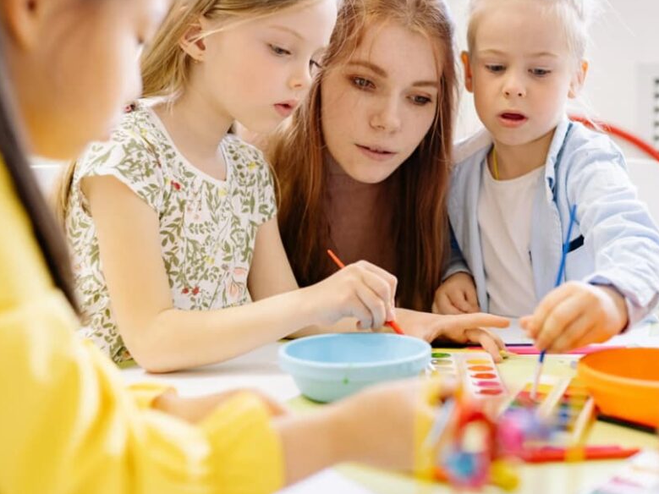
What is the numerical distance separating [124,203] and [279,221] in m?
0.43

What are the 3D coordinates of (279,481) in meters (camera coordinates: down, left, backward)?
(0.14, 0.03, -0.49)

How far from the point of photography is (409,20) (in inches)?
47.7

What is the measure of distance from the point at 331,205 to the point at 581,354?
591 mm

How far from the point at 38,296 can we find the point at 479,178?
41.1 inches

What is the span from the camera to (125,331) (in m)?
0.91

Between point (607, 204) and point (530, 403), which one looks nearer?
point (530, 403)

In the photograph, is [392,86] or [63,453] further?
[392,86]

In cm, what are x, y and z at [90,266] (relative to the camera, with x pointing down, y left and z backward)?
(2, 30, -105)

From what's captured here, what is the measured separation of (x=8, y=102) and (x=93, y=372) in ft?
0.47

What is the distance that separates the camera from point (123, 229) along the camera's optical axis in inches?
36.2

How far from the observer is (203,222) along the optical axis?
1.08 m

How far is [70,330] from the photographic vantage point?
0.42 metres

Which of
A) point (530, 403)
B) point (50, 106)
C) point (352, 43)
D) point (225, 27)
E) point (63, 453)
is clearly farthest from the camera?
point (352, 43)

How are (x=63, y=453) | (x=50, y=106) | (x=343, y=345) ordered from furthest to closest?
(x=343, y=345)
(x=50, y=106)
(x=63, y=453)

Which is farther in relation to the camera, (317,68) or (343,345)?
(317,68)

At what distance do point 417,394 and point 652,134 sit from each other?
185cm

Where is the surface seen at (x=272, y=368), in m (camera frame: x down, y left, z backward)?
(0.13, 0.06, -0.90)

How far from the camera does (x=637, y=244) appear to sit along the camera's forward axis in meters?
0.98

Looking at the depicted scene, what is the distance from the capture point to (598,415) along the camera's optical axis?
2.22 ft

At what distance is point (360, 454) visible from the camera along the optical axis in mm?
500

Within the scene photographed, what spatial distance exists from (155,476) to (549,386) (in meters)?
0.44

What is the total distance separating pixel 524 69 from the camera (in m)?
1.22
